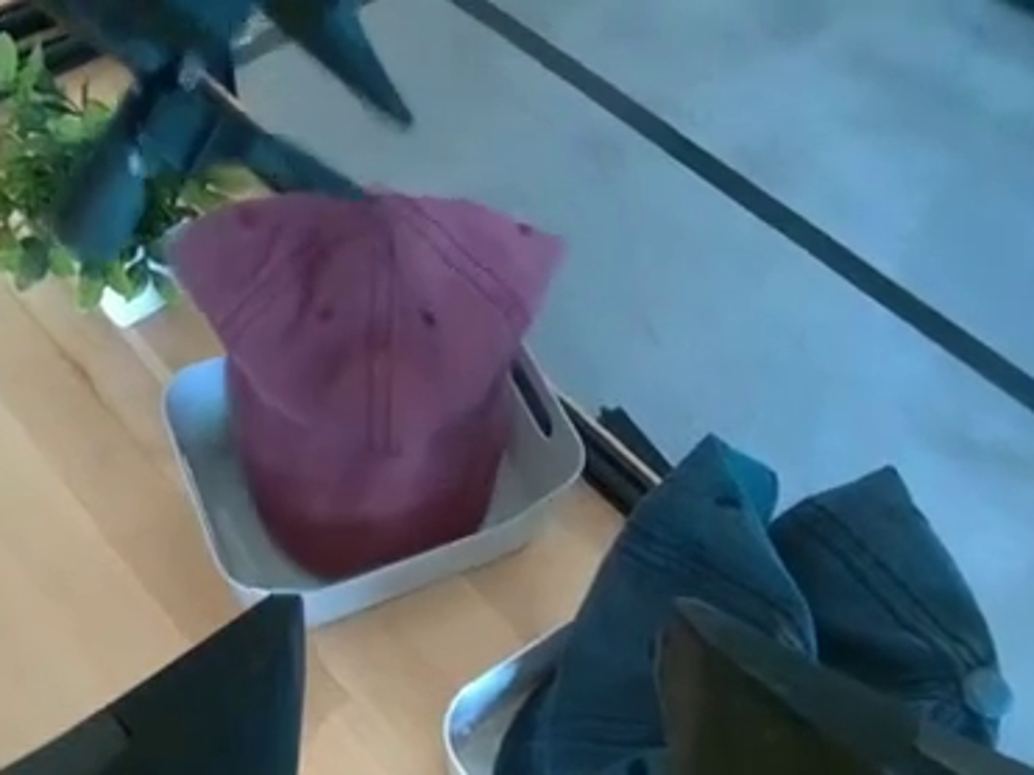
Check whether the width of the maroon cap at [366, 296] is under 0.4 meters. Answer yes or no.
yes

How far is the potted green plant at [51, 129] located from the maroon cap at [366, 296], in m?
Somewhere around 0.184 meters.

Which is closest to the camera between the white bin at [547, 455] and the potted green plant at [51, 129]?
The nearer one is the potted green plant.

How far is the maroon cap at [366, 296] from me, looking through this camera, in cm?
Estimated at 43.0 centimeters.

